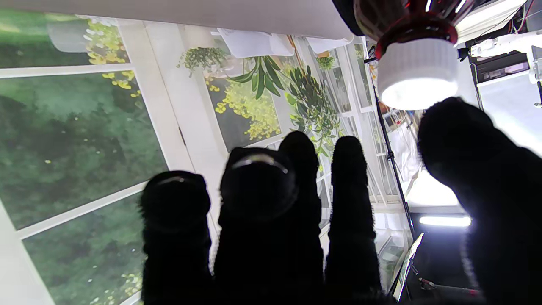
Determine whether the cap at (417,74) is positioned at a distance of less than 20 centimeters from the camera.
yep
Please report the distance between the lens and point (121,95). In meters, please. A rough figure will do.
around 0.40 meters
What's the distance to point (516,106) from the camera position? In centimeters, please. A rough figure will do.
around 291 centimeters
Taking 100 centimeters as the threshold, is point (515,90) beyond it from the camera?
yep
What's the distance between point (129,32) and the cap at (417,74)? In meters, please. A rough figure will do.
around 0.49 meters
